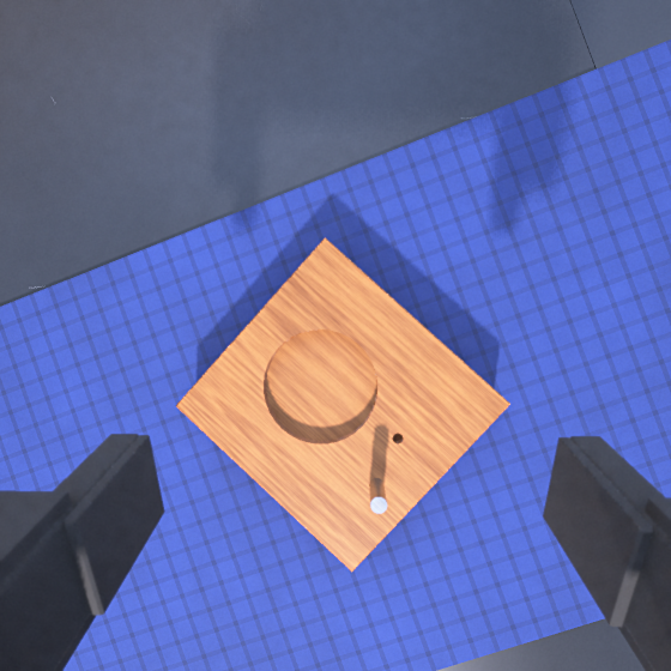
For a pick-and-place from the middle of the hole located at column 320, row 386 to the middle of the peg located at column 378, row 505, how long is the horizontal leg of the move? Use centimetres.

4.5

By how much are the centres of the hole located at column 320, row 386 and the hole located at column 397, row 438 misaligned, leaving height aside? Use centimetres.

3.7

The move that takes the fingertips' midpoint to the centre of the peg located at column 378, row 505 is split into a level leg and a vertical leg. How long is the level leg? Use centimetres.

2.6

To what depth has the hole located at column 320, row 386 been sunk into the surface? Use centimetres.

0.5

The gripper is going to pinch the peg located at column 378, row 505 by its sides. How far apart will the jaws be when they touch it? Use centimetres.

0.6

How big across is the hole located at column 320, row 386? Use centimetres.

4.6

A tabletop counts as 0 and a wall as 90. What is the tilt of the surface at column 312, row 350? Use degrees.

0

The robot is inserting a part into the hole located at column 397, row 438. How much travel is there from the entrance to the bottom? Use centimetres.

0.4

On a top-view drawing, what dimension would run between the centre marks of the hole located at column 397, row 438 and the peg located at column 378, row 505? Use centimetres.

2.0

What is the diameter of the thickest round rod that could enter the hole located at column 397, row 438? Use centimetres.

0.4

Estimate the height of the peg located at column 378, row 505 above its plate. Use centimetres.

1.8

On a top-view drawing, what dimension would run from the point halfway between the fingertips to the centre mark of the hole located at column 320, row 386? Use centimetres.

1.9

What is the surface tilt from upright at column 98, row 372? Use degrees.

90

